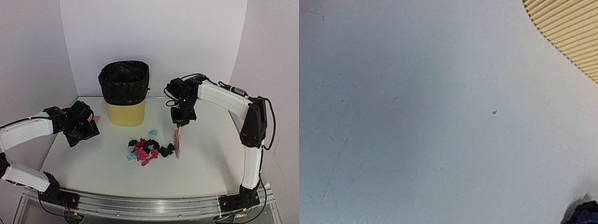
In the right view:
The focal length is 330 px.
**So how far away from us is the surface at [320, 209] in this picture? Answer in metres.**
around 0.201 metres

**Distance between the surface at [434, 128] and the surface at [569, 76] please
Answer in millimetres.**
around 143 millimetres

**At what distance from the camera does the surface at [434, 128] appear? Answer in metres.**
around 0.238 metres

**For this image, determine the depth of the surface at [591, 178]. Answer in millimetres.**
around 293 millimetres

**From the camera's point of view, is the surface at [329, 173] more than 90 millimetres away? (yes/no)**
yes

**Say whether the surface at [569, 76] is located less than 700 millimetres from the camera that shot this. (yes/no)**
yes

